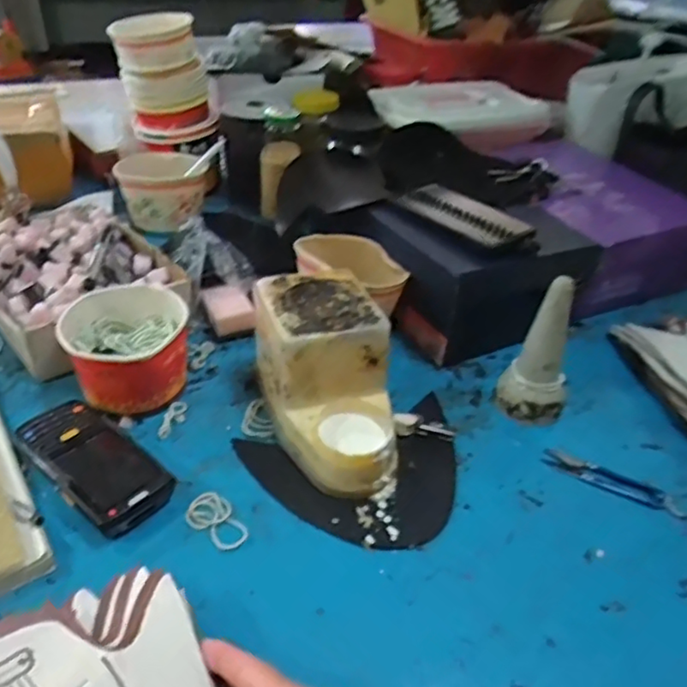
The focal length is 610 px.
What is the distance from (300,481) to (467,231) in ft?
1.082

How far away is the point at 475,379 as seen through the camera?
66.3 cm

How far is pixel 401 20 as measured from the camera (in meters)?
1.059

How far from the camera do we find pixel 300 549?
0.477 metres

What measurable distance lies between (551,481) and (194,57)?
74.1 cm

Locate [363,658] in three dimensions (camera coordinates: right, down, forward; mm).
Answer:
(14, 214, 416)

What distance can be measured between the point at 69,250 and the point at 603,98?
0.786 metres

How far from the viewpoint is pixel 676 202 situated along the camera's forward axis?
2.667 ft

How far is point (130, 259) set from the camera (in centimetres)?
73.6

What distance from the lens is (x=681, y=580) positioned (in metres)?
0.487

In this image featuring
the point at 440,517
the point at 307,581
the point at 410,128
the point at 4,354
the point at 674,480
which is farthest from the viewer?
the point at 410,128

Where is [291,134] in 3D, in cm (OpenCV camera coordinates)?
(-7.4, -30.0, 87.8)

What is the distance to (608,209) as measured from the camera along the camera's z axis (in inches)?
33.05

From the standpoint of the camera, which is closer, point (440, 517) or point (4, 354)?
point (440, 517)

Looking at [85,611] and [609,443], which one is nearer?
[85,611]

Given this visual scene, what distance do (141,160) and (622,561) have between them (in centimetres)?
76.9

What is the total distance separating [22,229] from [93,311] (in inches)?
7.97

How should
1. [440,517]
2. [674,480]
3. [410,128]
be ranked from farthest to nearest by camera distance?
1. [410,128]
2. [674,480]
3. [440,517]

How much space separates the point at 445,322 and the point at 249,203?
1.493 ft

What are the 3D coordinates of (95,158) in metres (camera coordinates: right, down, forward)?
(-0.411, -0.307, 1.016)

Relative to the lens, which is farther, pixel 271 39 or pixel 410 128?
pixel 271 39

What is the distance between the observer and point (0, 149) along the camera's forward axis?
2.524 feet

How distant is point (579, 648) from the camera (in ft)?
1.419
